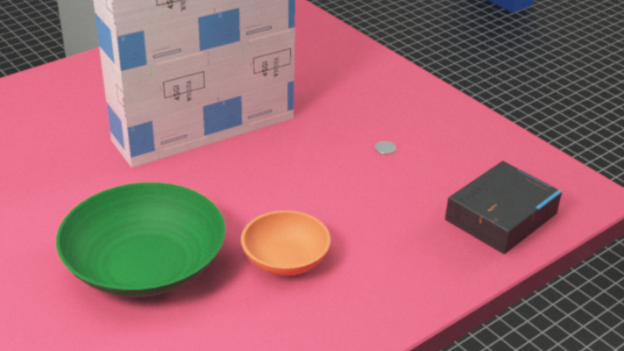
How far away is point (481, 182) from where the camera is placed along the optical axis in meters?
0.910

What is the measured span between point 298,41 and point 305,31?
0.100 ft

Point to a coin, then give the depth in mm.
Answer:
(385, 147), 1003 mm

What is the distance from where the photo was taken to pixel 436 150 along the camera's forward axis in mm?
1005

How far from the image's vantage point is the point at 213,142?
100.4cm

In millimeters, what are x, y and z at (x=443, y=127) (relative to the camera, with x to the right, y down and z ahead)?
(148, -54, 1042)

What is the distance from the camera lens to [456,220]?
0.897 m

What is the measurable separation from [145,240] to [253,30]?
24.5 centimetres

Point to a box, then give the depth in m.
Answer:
[502, 206], 0.881 m

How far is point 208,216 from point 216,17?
8.01 inches

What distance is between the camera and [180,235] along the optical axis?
2.853 feet

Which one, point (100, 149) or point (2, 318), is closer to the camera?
point (2, 318)

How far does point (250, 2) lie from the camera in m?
0.933

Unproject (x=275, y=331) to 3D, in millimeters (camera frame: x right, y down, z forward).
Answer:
(-31, 131, 783)

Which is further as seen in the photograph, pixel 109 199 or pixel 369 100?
pixel 369 100

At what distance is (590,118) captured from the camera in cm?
256.0

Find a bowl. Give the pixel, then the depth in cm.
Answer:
(140, 238), 87.0 cm

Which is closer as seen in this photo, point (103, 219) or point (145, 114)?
point (103, 219)

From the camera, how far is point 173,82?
0.936 metres

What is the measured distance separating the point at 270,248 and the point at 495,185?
23.1cm
